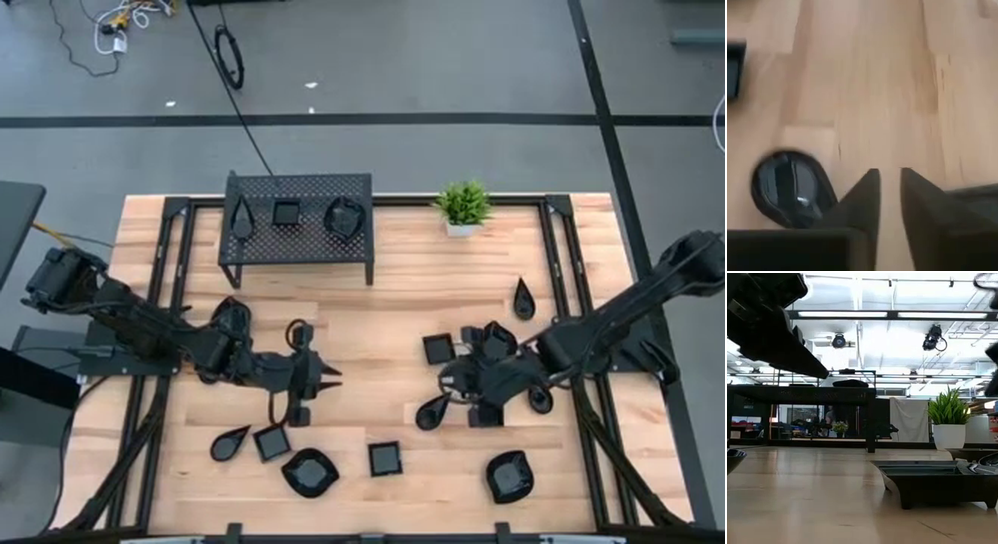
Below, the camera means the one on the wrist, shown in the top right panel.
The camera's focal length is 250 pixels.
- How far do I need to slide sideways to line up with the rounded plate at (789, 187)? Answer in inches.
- left 2.6 inches
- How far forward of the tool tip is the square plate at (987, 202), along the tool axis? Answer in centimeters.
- around 6.0 centimeters
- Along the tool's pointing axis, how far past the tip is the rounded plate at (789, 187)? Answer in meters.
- around 0.051 meters
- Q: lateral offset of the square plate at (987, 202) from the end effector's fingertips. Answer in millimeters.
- right 80 millimeters
